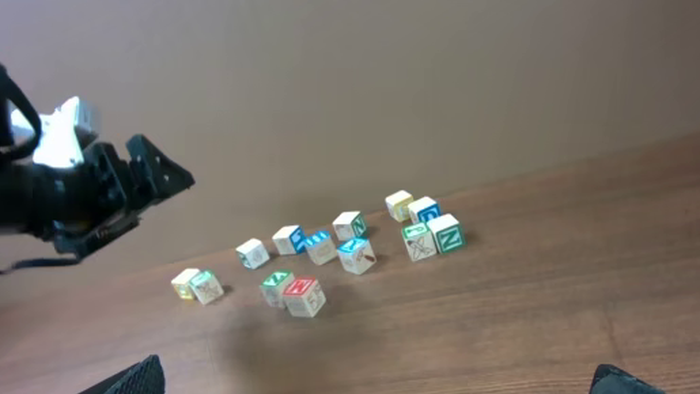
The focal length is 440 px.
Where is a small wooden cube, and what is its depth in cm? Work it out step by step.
Pixel: (303, 294)
Opposite edges: (295, 278), (312, 317)
Size in pixels = sqrt((312 - 295)**2 + (317 - 278)**2) = 43 px
Physical size ~ 4.5 cm
Depth = focal length * physical size / size in pixels = 440 * 4.5 / 43 = 46.0 cm
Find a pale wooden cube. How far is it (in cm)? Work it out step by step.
Pixel: (279, 280)
Opposite edges: (269, 305), (281, 270)
Size in pixels = sqrt((281 - 269)**2 + (305 - 270)**2) = 37 px
Physical size ~ 4.2 cm
Depth = focal length * physical size / size in pixels = 440 * 4.2 / 37 = 49.9 cm
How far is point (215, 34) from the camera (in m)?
0.56
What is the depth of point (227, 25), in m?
0.56
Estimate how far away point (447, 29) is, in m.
0.53
